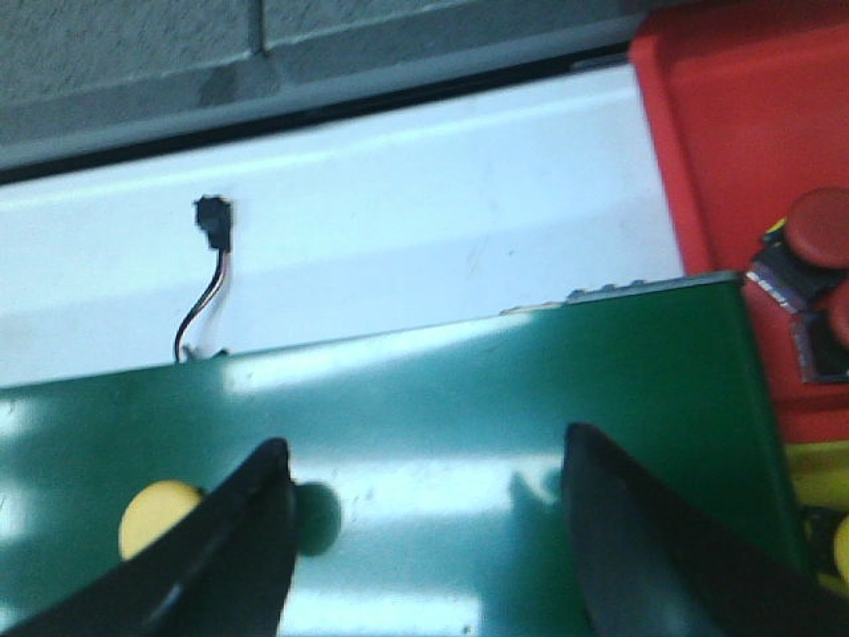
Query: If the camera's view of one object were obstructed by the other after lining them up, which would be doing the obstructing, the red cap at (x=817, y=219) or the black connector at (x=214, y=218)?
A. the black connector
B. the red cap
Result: B.
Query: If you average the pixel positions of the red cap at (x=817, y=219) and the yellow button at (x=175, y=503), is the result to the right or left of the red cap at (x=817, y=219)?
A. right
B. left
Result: B.
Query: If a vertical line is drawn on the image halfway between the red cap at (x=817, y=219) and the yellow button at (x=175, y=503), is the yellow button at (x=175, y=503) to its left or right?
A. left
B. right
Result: A.
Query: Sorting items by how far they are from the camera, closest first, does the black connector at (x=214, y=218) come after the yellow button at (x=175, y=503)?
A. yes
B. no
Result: A.
